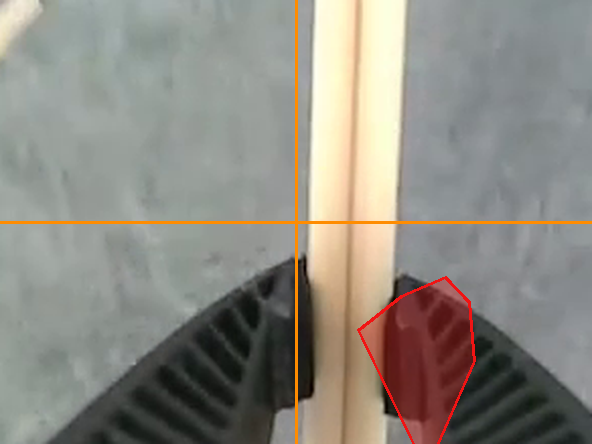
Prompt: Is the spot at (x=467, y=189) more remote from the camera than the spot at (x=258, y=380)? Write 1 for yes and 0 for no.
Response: 1

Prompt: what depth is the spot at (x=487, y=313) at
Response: About 0.293 metres

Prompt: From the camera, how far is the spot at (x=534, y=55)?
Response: About 0.295 metres

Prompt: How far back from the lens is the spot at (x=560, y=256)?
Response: About 0.297 metres

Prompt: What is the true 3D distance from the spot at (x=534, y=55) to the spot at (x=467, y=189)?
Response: About 0.050 metres

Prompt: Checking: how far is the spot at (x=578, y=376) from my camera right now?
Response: About 0.298 metres

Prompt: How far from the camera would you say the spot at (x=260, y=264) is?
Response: About 0.280 metres

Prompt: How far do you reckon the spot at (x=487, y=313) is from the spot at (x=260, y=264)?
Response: About 0.074 metres

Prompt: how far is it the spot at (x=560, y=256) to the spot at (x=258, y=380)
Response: About 0.204 metres

